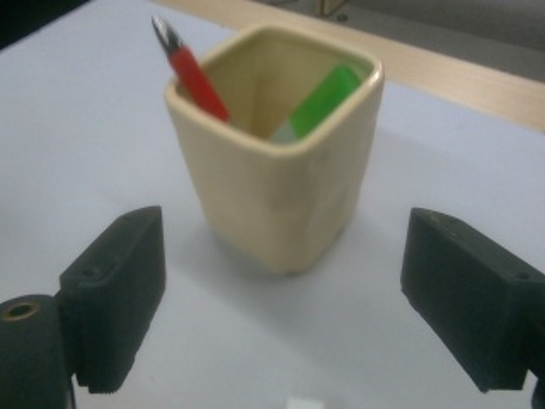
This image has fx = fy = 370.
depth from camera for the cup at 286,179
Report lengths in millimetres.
152

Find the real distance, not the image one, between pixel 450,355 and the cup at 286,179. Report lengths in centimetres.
13.6

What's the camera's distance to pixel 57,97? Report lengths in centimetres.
35.0

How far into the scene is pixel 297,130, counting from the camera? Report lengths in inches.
7.8

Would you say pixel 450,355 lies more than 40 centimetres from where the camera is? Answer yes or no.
no

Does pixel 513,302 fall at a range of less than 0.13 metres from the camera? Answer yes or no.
yes

